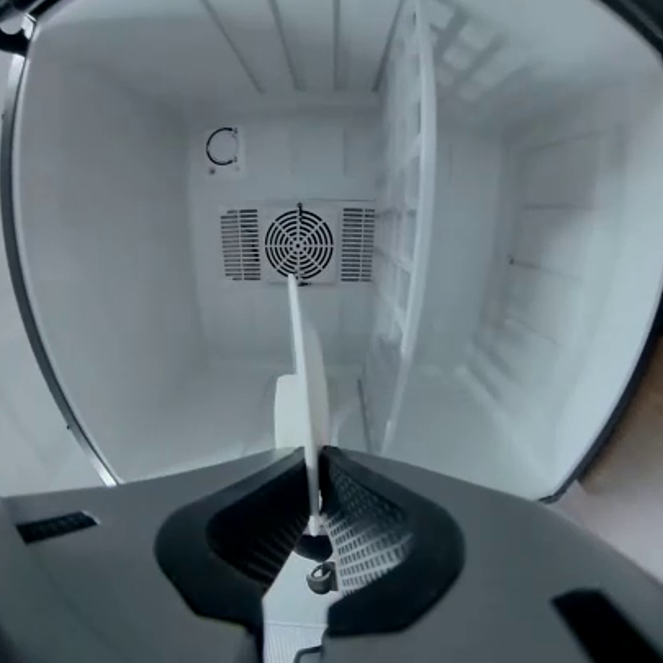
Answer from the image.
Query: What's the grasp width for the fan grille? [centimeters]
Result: roughly 8.3cm
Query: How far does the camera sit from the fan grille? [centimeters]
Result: roughly 27.6cm
